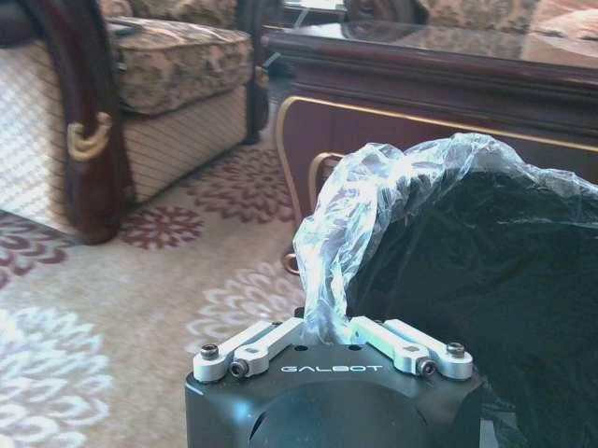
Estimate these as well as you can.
Query: Can you tell me whether the spot at (56,353) or the spot at (76,116) is closer to the camera?
Result: The spot at (56,353)
Query: nearer the camera? the spot at (99,60) or the spot at (79,248)
Result: The spot at (99,60)
Query: How far away does the spot at (13,127) sit from the point where this was shot?
Result: 30.4in
Query: please estimate depth for the spot at (15,209)
Result: 33.4in
Query: Report the depth value at the spot at (363,75).
Result: 23.4in
Query: Measure how far the spot at (363,75) and the spot at (79,248) are from each other.
Result: 30.6in
